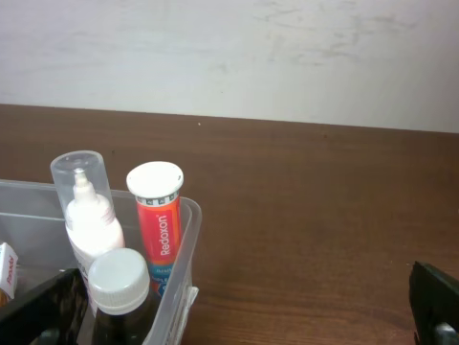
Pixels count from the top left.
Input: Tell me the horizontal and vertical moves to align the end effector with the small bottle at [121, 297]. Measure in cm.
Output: 5.7 centimetres to the left, then 5.1 centimetres down
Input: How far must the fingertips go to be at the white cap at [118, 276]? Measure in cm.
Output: 9.0 centimetres
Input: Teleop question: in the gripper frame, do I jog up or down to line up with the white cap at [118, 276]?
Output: down
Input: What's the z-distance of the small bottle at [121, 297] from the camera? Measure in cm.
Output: 15.5 centimetres
